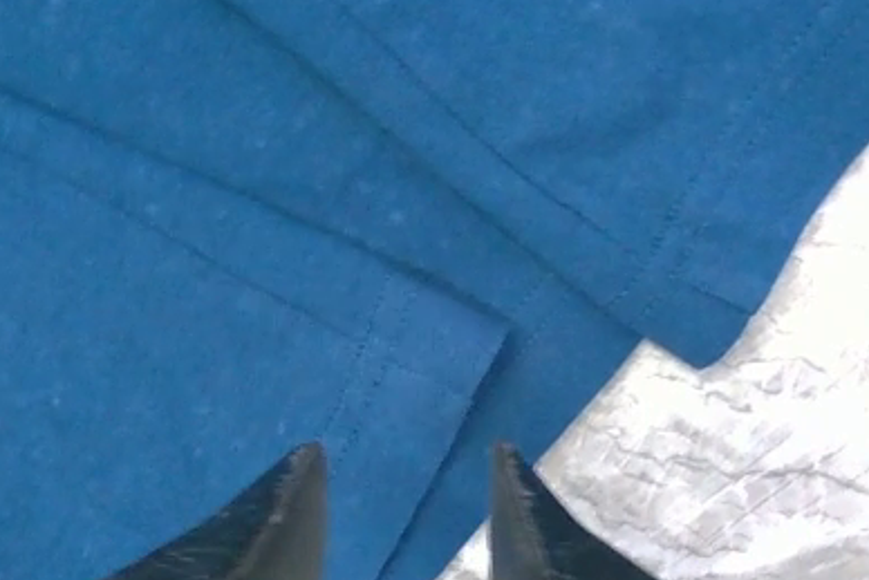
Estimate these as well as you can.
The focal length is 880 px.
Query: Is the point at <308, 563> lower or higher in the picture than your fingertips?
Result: lower
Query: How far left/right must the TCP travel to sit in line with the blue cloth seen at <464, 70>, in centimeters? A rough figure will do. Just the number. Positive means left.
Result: -1
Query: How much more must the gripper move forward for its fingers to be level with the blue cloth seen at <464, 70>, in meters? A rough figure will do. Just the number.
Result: 0.07
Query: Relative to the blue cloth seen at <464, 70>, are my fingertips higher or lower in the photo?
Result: lower
